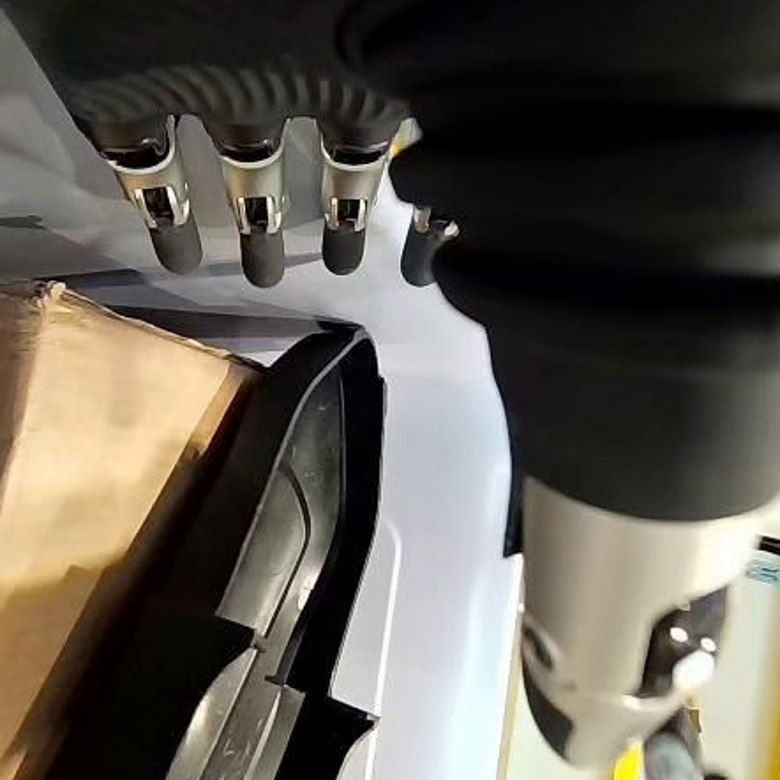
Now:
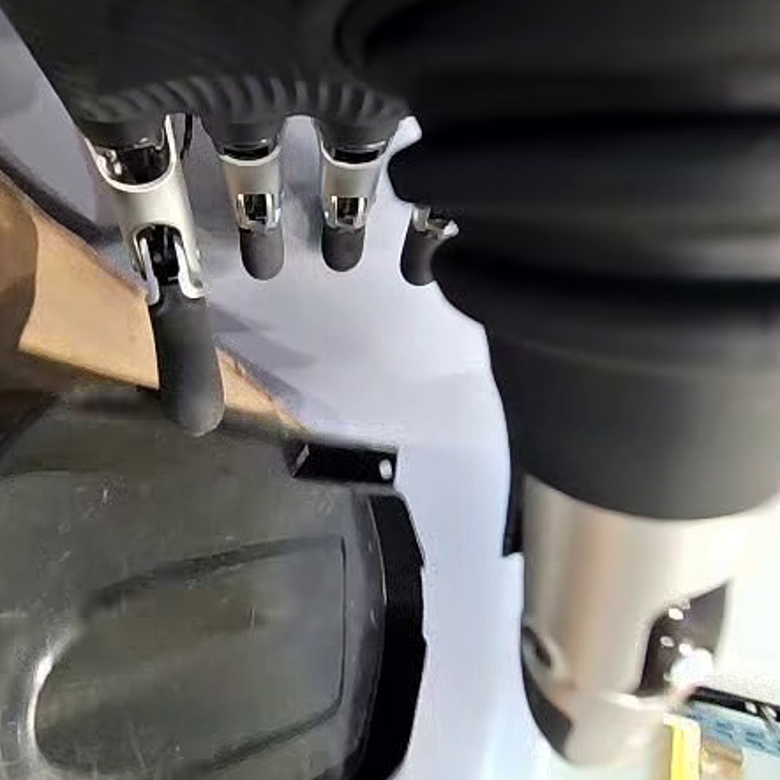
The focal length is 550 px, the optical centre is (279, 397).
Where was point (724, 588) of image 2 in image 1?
on the gripper
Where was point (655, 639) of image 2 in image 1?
on the gripper
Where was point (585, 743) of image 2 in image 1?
on the gripper
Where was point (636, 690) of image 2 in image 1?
on the gripper
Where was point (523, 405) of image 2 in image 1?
on the gripper
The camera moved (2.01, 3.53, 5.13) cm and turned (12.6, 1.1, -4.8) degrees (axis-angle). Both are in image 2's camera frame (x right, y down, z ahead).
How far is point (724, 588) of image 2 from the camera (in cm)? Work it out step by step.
In image 1: it moves with the camera, so can't triangulate
Estimated depth ≈ 6.4 cm
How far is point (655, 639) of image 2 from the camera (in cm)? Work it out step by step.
In image 1: it moves with the camera, so can't triangulate
Estimated depth ≈ 6.7 cm
